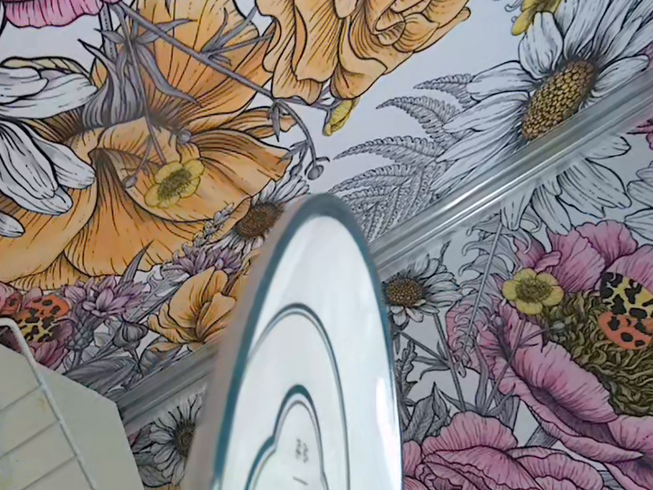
farther of the spot at (558, 309) and the spot at (100, 237):
The spot at (558, 309)
the spot at (103, 27) observed depth:
42.4 cm
the spot at (483, 40) to the spot at (100, 237) dist:
43.9 cm
distance from the spot at (558, 309) to the spot at (103, 27):
64.7 cm
the spot at (621, 17) depth (from camera):
80.2 cm
range to the spot at (588, 283):
85.3 cm
the spot at (483, 40) camera range:
69.3 cm
real distance the spot at (588, 283) to the spot at (621, 17):
29.0 cm
